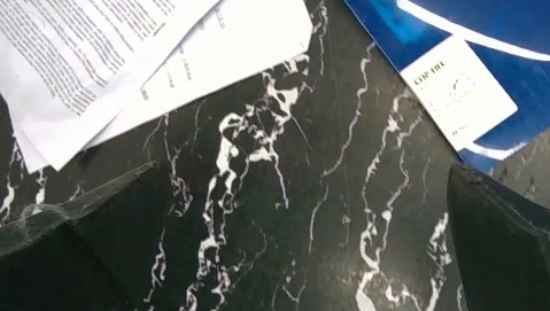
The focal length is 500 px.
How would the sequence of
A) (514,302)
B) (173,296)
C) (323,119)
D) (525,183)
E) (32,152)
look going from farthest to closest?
(32,152)
(173,296)
(323,119)
(525,183)
(514,302)

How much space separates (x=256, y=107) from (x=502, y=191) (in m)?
0.31

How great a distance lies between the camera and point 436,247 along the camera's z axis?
0.37 meters

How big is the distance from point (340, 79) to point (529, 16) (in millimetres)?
151

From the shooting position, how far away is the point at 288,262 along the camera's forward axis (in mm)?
402

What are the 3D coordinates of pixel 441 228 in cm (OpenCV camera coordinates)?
(12.4, 5.5, 36.5)

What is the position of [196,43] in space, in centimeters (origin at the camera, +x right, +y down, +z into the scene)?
(-6.7, -9.8, 43.4)

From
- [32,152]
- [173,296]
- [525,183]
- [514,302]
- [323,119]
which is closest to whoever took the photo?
[514,302]

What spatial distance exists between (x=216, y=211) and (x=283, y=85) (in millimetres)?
118

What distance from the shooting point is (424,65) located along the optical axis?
1.157ft

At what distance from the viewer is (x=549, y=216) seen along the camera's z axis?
0.318 ft

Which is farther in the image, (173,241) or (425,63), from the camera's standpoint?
(173,241)

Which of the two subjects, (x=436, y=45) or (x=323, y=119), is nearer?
(x=436, y=45)

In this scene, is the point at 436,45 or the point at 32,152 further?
the point at 32,152

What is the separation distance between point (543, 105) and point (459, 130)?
0.06m

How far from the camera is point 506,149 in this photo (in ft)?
1.09

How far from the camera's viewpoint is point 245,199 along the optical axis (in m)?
0.42

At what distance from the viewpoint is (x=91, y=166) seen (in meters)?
0.46

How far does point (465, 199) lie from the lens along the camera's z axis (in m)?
0.13

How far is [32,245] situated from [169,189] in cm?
35.2

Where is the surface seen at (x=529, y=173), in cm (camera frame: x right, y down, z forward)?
(18.5, 1.4, 34.5)

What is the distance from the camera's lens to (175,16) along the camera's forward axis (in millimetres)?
433

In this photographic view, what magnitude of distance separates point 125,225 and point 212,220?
30.2 cm
